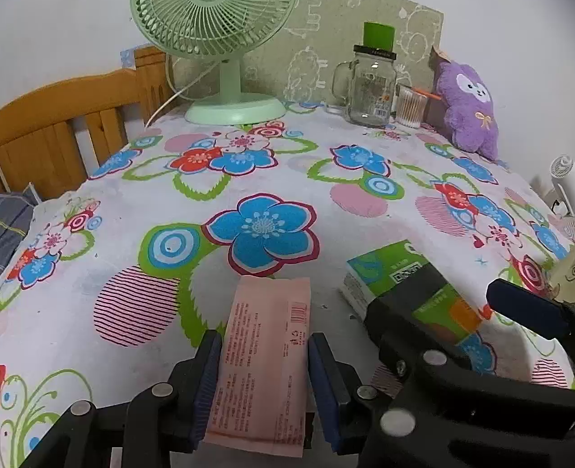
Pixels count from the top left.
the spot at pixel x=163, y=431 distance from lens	5.5 centimetres
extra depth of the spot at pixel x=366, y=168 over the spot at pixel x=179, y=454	21.3 centimetres
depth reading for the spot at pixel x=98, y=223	19.7 centimetres
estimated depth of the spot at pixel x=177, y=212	21.3 centimetres
